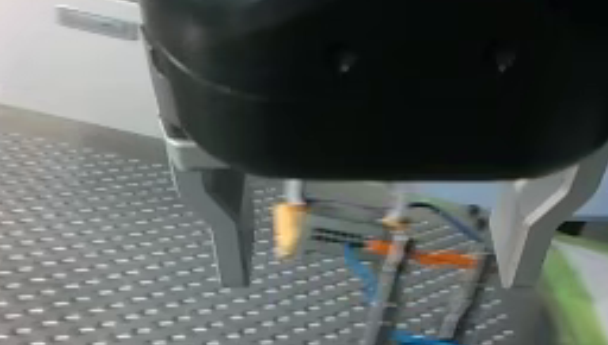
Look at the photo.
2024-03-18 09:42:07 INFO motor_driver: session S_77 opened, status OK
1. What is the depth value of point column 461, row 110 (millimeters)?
Close to 85 mm.
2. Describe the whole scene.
A black gripper body with two grey fingers fills the top of the view, above a grey surface covered in rows of small slots. Between the fingers is a blurry assembly with grey, orange, blue and yellowish parts. Something green and white is at the right edge.
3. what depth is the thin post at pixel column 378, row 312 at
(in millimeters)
It's about 221 mm away.
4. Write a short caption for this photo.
Robot gripper above a perforated metal surface
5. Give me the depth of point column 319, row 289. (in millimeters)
It's 498 mm away.
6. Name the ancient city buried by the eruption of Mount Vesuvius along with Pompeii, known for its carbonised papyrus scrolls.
Herculaneum
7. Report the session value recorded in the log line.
The session value in the log line is S_77.
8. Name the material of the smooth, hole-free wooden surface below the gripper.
It's not smooth wood; it's a grey perforated surface.
